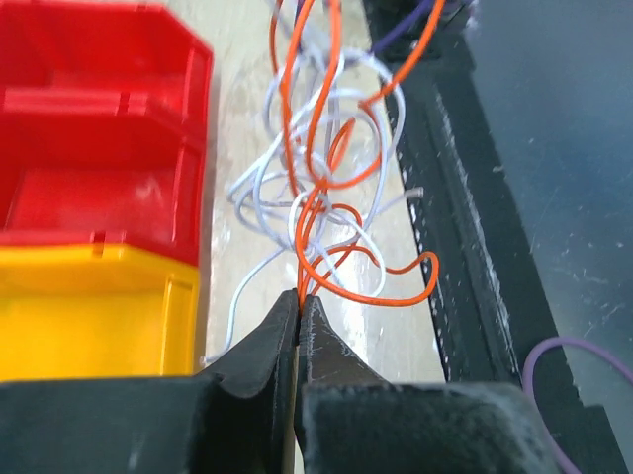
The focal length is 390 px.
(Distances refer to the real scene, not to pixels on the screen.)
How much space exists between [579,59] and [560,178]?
20.2 centimetres

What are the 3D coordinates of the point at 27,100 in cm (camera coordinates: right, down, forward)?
(-22.5, -10.6, 29.0)

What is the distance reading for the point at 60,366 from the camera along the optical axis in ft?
0.946

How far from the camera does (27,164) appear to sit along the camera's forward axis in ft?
1.121

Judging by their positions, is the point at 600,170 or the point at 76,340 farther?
the point at 600,170

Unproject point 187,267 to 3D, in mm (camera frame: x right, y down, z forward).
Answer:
(-103, 21, 294)

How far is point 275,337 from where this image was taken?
0.098m

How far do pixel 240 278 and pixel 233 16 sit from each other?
13.25 inches

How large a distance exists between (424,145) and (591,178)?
187 mm

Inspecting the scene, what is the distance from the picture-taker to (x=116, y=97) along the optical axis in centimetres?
30.0

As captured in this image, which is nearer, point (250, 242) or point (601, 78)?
point (250, 242)

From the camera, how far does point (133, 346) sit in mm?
301

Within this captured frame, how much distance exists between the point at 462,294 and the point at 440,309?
26 mm

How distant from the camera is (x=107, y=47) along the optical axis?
1.234 ft

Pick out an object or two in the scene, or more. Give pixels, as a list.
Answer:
- cables (315, 194)

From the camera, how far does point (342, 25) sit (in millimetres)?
483

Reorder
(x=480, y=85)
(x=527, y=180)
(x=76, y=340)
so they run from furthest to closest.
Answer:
(x=480, y=85) > (x=527, y=180) > (x=76, y=340)

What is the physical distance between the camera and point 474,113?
0.436m
